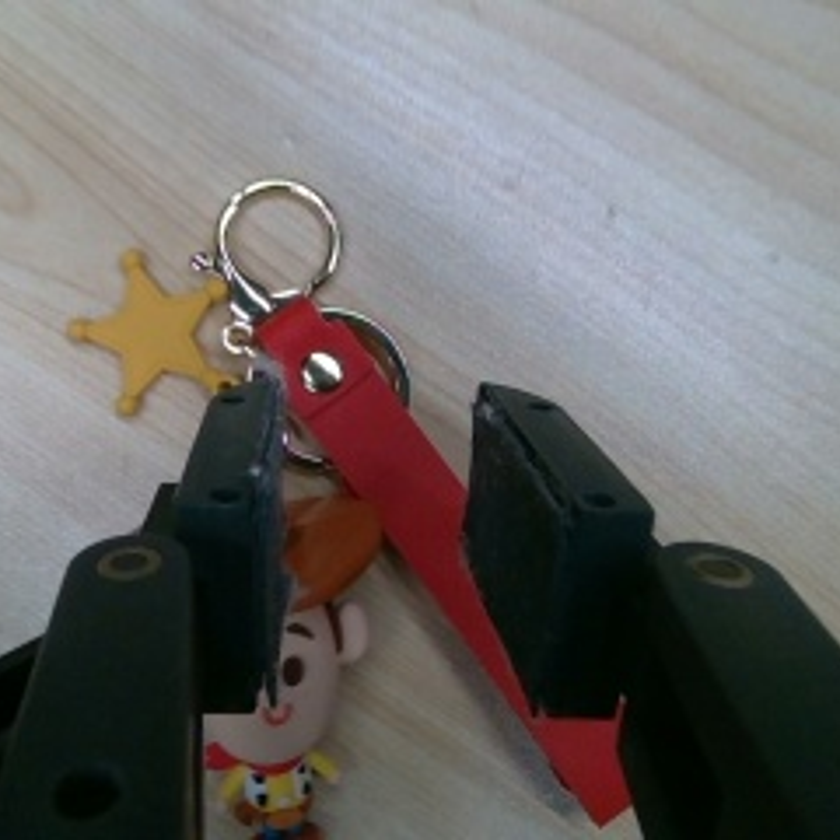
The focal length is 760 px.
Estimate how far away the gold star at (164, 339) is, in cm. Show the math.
Real size ≈ 2.5 cm
Endpoints: (119, 268), (190, 380)
Size in the image = sqrt((190 - 119)^2 + (380 - 268)^2) = 133 px
Distance from the camera = focal length * real size / size in the image = 760 * 2.5 / 133 = 14.3 cm
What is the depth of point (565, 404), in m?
0.144
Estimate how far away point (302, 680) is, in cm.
13.2
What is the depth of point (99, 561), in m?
0.069
